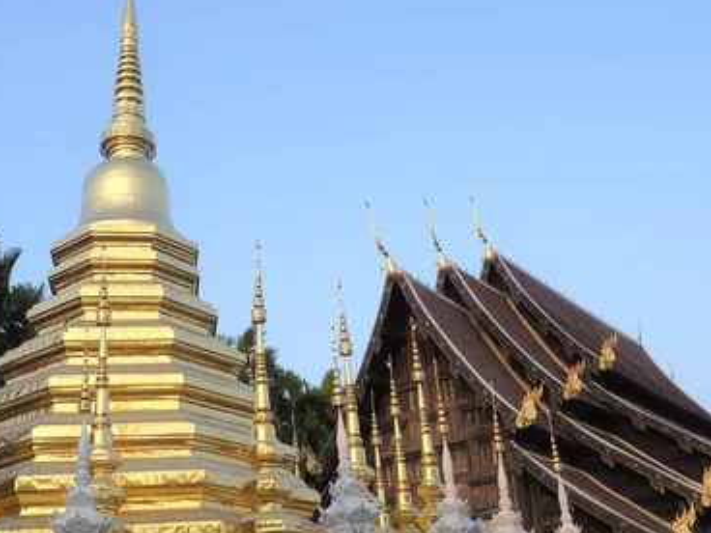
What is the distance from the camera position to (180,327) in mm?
14430

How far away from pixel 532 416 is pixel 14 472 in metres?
14.1

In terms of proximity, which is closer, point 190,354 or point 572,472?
point 190,354

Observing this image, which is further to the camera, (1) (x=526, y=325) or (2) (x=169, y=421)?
(1) (x=526, y=325)

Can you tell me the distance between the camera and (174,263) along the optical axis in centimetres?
1548

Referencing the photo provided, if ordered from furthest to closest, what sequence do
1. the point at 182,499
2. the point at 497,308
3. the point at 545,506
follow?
the point at 497,308 > the point at 545,506 > the point at 182,499

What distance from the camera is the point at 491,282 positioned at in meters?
30.6

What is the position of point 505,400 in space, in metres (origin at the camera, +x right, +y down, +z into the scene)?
(3.55, 3.20, 23.92)

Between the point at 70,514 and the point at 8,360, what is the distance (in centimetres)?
599

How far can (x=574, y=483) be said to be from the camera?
73.9 feet

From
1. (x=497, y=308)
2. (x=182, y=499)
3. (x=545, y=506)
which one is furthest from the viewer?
(x=497, y=308)

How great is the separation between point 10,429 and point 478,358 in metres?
15.3

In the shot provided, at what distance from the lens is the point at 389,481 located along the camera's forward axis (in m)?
27.5

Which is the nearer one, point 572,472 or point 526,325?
point 572,472

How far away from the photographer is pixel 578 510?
2212 centimetres

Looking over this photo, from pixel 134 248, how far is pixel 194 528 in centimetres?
525

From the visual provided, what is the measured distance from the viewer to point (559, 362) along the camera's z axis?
88.1 feet

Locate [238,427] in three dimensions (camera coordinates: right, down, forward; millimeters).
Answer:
(-1630, 2252, 13838)

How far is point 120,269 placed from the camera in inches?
590

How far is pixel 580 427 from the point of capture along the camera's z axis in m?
23.6

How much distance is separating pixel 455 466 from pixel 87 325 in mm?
13615

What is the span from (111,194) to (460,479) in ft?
42.7

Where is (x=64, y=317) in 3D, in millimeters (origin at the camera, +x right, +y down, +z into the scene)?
(-4305, 758, 14620)
